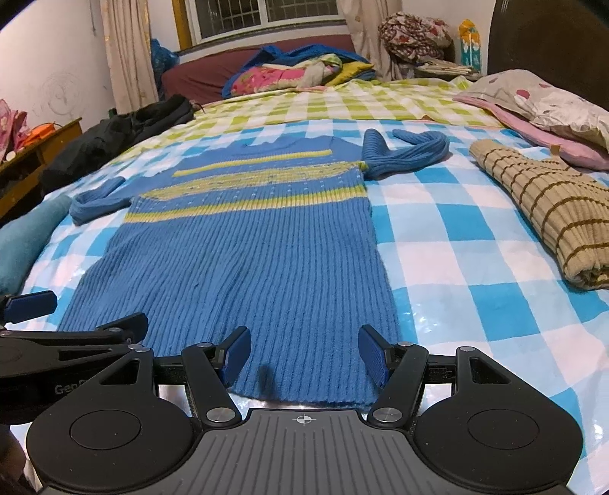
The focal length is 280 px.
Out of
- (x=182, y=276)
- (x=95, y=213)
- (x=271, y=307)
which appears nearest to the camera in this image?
(x=271, y=307)

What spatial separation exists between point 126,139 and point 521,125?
124.3 cm

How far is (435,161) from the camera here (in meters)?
0.387

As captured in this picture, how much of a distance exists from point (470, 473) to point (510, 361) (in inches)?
6.61

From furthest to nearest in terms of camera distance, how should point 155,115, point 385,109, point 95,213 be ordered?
point 155,115, point 385,109, point 95,213

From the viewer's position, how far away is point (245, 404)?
0.162 metres

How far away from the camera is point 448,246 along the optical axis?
0.809 feet

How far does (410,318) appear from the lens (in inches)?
7.75

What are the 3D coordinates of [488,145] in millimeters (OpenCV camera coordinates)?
(275, -177, 337)

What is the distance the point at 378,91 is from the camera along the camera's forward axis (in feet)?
2.896

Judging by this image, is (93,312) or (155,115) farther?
(155,115)

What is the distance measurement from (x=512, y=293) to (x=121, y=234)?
1.442 ft

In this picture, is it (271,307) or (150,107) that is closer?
(271,307)

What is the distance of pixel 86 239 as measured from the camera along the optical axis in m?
0.328

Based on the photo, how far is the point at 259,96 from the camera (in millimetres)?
1135

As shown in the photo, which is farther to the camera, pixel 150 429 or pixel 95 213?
pixel 95 213

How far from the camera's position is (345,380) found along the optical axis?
164mm

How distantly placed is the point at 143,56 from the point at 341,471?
107.02 inches

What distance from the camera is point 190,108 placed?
3.099 ft

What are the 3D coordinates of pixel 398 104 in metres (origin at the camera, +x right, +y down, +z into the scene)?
(0.279, -0.472, 0.722)

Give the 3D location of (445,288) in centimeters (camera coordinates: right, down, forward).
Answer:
(11.5, 2.1, 21.2)

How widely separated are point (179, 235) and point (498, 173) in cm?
41.0

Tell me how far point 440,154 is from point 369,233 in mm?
238
